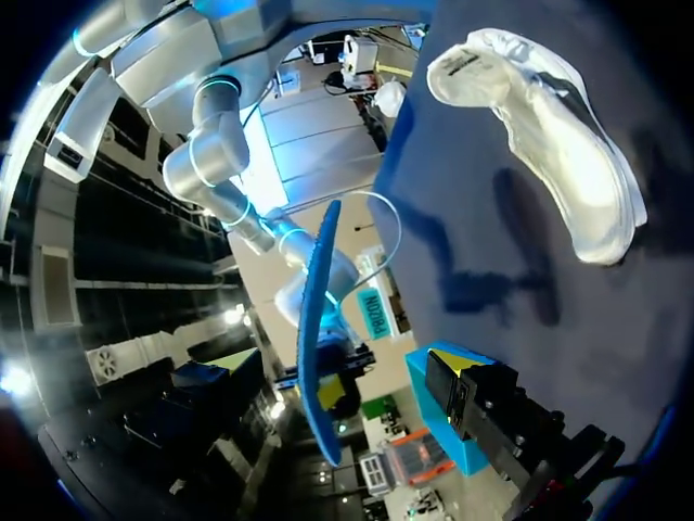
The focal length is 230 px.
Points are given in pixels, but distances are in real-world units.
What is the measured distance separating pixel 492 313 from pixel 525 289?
0.403 ft

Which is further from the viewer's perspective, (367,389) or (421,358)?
(367,389)

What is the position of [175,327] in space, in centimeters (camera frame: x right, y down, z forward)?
(-376.7, 135.9, 392.4)

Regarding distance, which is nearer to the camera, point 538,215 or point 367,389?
point 538,215

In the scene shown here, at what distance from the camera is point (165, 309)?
376.8 cm

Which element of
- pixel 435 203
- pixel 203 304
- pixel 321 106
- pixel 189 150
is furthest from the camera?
pixel 203 304

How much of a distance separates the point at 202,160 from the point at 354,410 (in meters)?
0.49

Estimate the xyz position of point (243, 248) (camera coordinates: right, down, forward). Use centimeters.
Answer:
(-104.7, -18.3, 219.4)

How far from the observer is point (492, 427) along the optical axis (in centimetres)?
4.2

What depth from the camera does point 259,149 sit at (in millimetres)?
1628

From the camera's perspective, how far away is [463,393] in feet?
0.21

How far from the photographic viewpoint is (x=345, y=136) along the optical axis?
7.603 feet

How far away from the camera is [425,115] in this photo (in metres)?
0.39

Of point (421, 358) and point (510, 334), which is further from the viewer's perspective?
point (421, 358)

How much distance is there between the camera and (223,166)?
358 mm

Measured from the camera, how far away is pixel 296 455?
5864 mm

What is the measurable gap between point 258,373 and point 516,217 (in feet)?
1.21

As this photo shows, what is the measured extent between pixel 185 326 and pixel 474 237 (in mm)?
5767

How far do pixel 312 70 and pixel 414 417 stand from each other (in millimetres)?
6929

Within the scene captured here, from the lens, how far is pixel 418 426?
4.49m

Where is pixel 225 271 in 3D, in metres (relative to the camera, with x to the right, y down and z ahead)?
(-3.336, 0.167, 5.752)

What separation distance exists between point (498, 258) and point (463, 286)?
0.514 ft

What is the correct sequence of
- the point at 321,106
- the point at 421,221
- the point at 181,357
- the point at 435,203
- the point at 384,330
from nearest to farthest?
the point at 435,203 → the point at 421,221 → the point at 384,330 → the point at 321,106 → the point at 181,357
